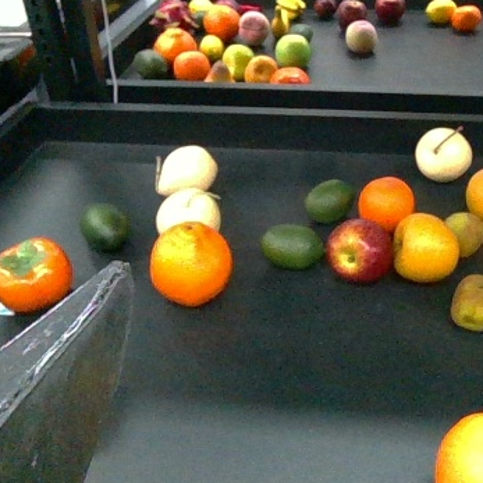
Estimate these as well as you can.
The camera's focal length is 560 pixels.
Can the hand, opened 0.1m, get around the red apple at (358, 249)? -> yes
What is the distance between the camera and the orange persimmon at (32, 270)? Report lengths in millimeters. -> The camera is 631mm from the orange persimmon at (32, 270).
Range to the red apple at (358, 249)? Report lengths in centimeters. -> That's 66.9cm.
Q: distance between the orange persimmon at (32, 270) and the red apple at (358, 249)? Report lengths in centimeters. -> About 37.8cm, straight-line.
